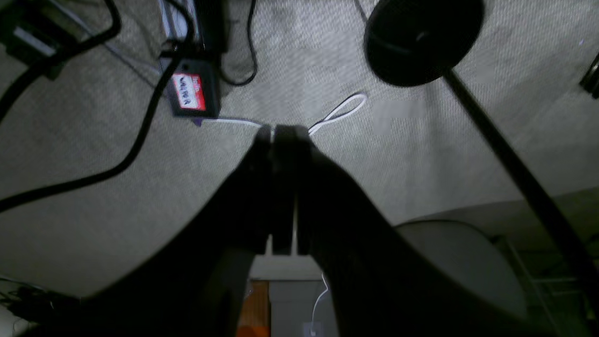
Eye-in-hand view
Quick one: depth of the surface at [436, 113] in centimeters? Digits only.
75.5
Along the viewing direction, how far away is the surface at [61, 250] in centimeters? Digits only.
115.8
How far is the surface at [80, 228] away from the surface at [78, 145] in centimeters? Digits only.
45.4
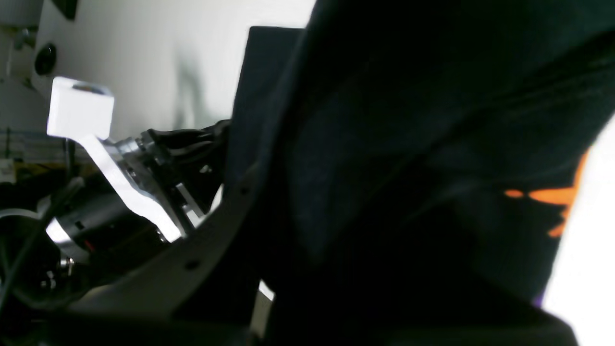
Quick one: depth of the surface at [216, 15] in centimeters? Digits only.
27.2
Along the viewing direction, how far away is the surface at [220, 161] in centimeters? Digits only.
21.7
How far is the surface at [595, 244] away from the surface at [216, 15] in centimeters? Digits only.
34.3
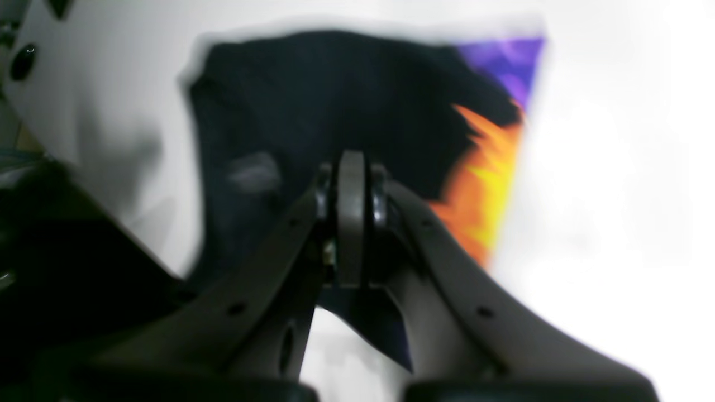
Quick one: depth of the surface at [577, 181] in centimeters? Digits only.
16.6
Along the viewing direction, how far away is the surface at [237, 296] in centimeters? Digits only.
6.1
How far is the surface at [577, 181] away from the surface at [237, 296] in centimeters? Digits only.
18.0
